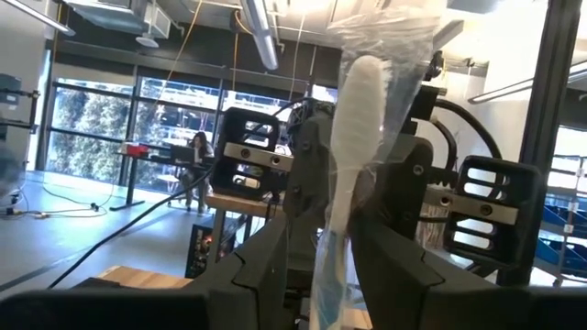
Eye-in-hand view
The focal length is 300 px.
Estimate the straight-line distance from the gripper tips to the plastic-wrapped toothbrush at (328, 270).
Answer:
About 0.7 inches from the plastic-wrapped toothbrush at (328, 270).
